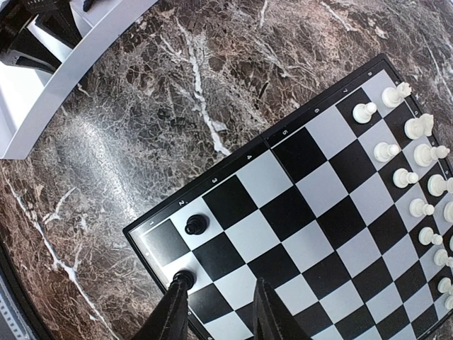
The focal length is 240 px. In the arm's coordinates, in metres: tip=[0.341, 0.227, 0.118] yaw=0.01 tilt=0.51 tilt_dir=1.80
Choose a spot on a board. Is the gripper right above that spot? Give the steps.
Board: at (308, 216)
Spot straight below the gripper: (234, 243)
Error right in the image ~ 0.056 m
Error up in the image ~ 0.020 m
Image right, in the arm's axes = (cos(yaw), sin(yaw)) = (cos(0.01), sin(0.01)) = (1.000, 0.010)
Image up, in the arm's axes = (-sin(yaw), cos(yaw)) = (-0.010, 1.000)
Move = error right * image right + error up * image up = 0.056 * (1.000, 0.010) + 0.020 * (-0.010, 1.000) = (0.056, 0.021) m
Goal = tip + move = (0.341, 0.227) + (0.056, 0.021) = (0.397, 0.248) m
Distance to move = sqrt(0.056**2 + 0.021**2) = 0.060 m
Lined up (within 0.02 m)? 0.060 >= 0.02, so no
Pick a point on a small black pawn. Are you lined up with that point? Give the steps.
Small black pawn: at (197, 222)
Spot straight below the gripper: (234, 243)
Error right in the image ~ -0.028 m
Error up in the image ~ 0.017 m
Image right, in the arm's axes = (cos(yaw), sin(yaw)) = (cos(0.01), sin(0.01)) = (1.000, 0.010)
Image up, in the arm's axes = (-sin(yaw), cos(yaw)) = (-0.010, 1.000)
Move = error right * image right + error up * image up = -0.028 * (1.000, 0.010) + 0.017 * (-0.010, 1.000) = (-0.028, 0.017) m
Goal = tip + move = (0.341, 0.227) + (-0.028, 0.017) = (0.313, 0.244) m
Distance to move = sqrt((-0.028)**2 + 0.017**2) = 0.033 m
Lined up (within 0.02 m)? 0.033 >= 0.02, so no
